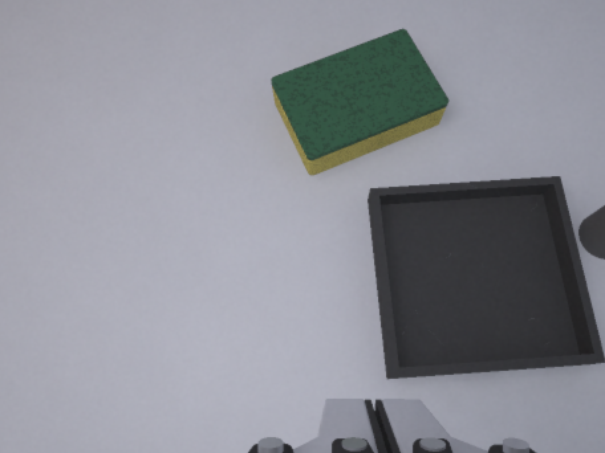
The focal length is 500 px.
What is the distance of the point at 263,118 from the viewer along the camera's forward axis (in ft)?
1.14

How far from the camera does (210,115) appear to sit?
13.78 inches

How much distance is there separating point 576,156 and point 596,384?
0.15 metres

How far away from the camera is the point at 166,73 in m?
0.36

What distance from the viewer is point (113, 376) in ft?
0.97

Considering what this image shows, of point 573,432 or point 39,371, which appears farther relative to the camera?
point 39,371

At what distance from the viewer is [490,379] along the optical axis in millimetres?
286

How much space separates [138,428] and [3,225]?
0.520 ft

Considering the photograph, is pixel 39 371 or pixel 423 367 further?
pixel 39 371

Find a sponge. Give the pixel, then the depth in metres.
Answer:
[358,101], 0.316 metres

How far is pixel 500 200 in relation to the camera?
1.044ft

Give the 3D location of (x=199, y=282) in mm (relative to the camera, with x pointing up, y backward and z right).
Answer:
(-35, -312, -64)

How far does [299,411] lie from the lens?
285mm

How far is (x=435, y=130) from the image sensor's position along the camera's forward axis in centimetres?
34.0

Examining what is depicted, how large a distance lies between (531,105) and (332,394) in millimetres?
238

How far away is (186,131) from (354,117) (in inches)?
4.64

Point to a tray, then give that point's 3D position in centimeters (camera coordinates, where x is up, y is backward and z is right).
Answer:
[479,278], at (-3.2, -30.2, 10.9)

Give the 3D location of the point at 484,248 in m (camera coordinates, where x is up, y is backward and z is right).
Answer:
(-0.014, -0.308, 0.114)
